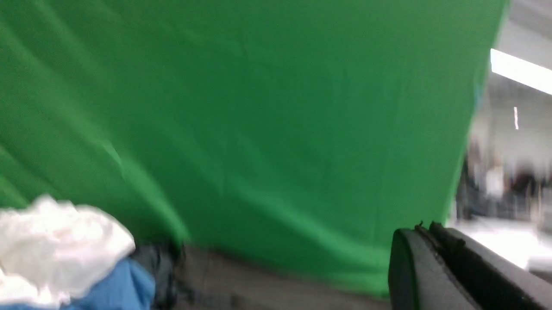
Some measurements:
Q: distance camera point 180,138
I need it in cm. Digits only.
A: 59.8
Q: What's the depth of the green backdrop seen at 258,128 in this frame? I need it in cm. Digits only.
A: 58.1
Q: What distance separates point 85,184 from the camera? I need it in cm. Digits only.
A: 58.7
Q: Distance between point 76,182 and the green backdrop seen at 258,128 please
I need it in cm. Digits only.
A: 28.3
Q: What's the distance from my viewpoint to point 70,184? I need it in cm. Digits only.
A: 58.2
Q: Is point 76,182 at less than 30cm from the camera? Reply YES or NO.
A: NO.
